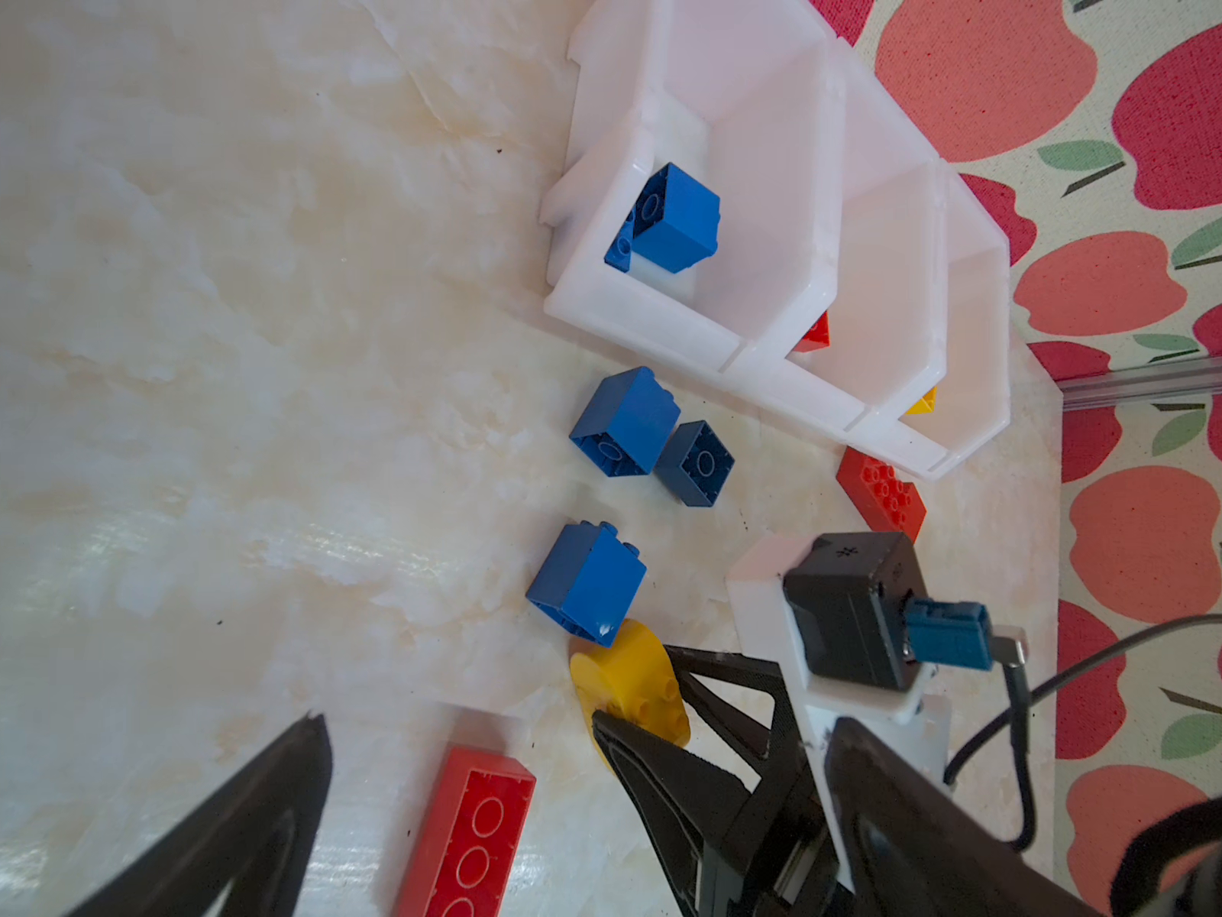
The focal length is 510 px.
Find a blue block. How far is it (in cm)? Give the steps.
Position in the image: (589, 578)
Opposite edges: (548, 555), (631, 602)
Apparent size = √((631 - 548)² + (602 - 555)²) = 95 px
Real size ≈ 4.2 cm
Distance from the camera = focal length × real size / apparent size = 510 × 4.2 / 95 = 22.5 cm
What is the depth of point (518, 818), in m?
0.201
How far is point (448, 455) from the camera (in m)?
0.219
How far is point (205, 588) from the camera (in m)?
0.169
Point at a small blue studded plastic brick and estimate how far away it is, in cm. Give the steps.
Position in the image: (696, 463)
Opposite edges: (678, 497), (712, 430)
Apparent size = √((712 - 678)² + (497 - 430)²) = 75 px
Real size ≈ 3.9 cm
Distance from the camera = focal length × real size / apparent size = 510 × 3.9 / 75 = 26.5 cm
